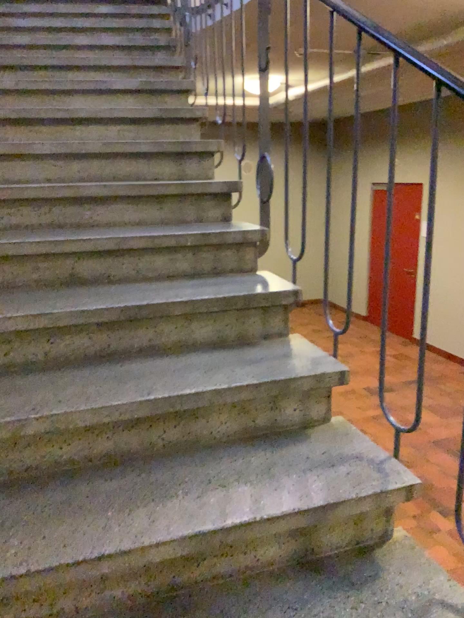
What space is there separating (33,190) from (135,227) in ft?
1.40

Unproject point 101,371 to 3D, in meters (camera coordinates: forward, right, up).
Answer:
(1.43, -0.36, -0.19)

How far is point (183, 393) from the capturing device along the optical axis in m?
1.30

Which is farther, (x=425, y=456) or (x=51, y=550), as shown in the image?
(x=425, y=456)

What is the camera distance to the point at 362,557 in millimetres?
1188

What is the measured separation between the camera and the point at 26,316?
145 cm

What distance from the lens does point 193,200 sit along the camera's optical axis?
6.89ft

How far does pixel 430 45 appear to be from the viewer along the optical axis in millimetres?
3791

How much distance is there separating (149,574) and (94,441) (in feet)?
1.14

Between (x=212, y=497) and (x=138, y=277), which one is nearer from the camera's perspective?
(x=212, y=497)

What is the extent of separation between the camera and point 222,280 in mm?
1797

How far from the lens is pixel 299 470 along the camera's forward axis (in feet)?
4.04

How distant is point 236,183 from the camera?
2121 mm

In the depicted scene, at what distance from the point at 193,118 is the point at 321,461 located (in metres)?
1.78

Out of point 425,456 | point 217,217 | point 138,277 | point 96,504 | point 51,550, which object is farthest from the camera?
point 425,456

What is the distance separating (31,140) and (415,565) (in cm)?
211

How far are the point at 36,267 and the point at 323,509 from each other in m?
1.19

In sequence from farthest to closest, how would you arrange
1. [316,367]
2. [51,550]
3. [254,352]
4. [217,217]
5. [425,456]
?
[425,456] → [217,217] → [254,352] → [316,367] → [51,550]

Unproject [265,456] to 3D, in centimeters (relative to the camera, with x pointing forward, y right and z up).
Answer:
(130, 9, -39)

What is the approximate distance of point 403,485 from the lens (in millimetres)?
1188

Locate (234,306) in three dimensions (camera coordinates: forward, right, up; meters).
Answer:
(1.62, 0.01, -0.01)

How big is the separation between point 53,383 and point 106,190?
0.92m

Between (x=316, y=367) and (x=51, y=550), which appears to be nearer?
(x=51, y=550)
